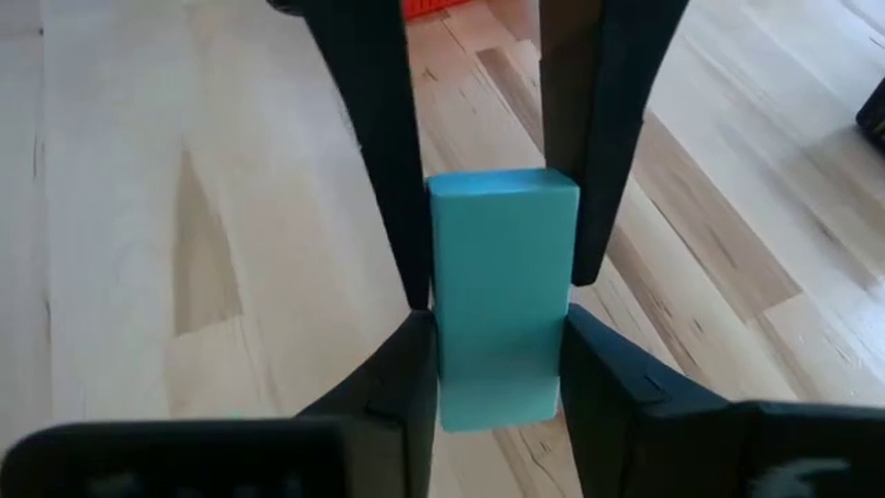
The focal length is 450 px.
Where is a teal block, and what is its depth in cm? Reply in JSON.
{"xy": [505, 212], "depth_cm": 8.7}
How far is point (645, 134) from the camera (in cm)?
28.6
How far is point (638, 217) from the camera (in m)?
0.255
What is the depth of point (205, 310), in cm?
21.5
